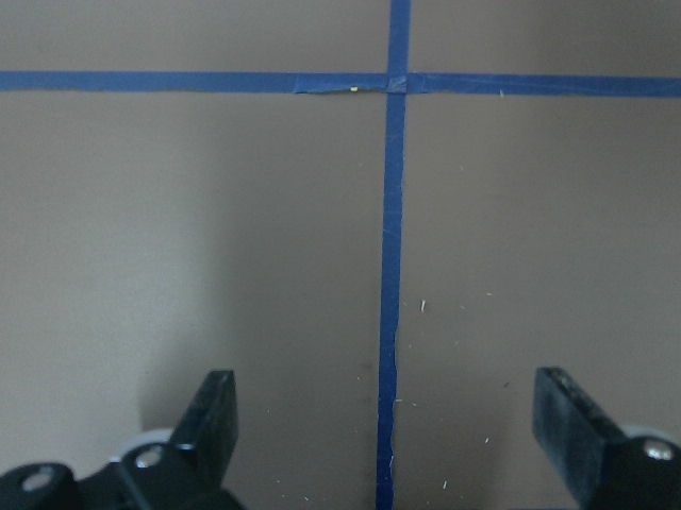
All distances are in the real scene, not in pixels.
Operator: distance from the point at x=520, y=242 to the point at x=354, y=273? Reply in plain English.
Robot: Measured point to point, the point at x=520, y=242 and the point at x=354, y=273 are 8.8 centimetres apart.
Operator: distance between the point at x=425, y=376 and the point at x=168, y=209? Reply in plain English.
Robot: Going straight from the point at x=425, y=376 to the point at x=168, y=209 covers 16.1 centimetres.
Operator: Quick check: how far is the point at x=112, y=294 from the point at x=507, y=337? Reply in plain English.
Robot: As the crow flies, the point at x=112, y=294 to the point at x=507, y=337 is 20.9 centimetres.
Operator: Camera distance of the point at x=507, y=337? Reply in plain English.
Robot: From where the picture was taken, the point at x=507, y=337 is about 26.6 centimetres away.
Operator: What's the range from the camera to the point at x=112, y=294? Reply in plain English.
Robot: The point at x=112, y=294 appears at a camera distance of 25.9 centimetres.
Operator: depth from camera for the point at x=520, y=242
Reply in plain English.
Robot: The range from the camera to the point at x=520, y=242 is 25.9 centimetres.
